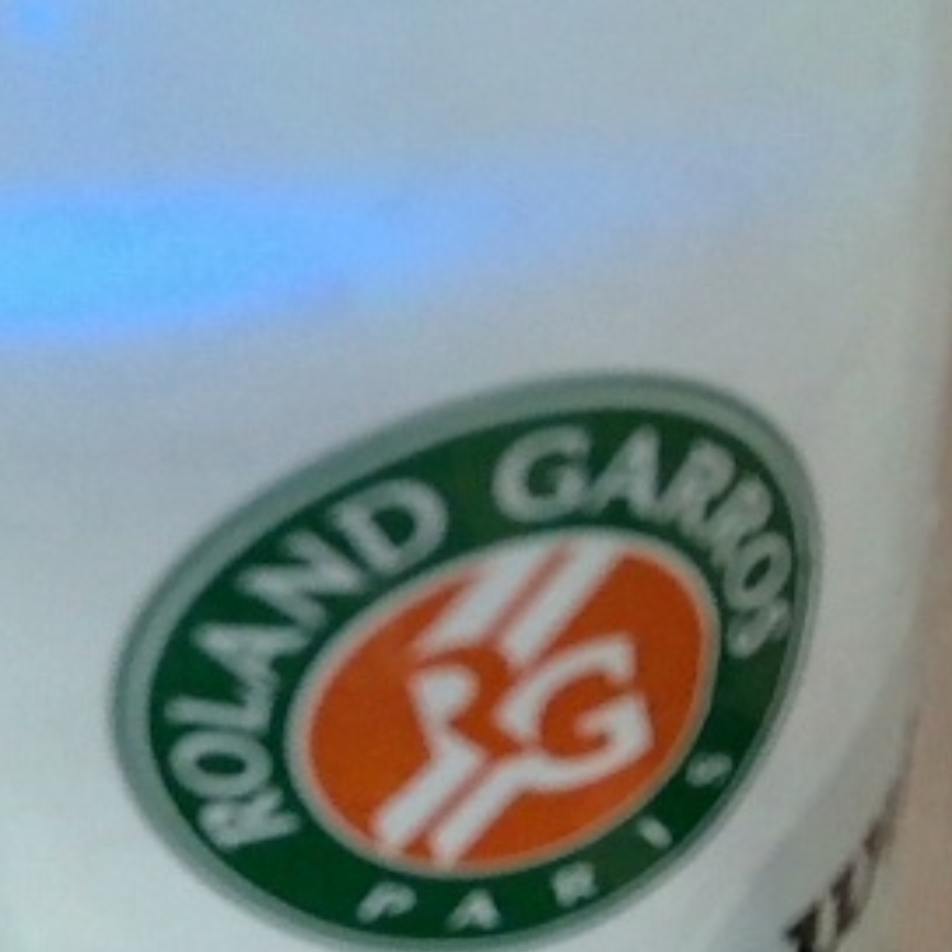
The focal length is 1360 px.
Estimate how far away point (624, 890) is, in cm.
7.5
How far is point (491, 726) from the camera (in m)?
0.065
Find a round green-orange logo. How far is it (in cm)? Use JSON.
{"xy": [460, 684], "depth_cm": 6.3}
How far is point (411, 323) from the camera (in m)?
0.055
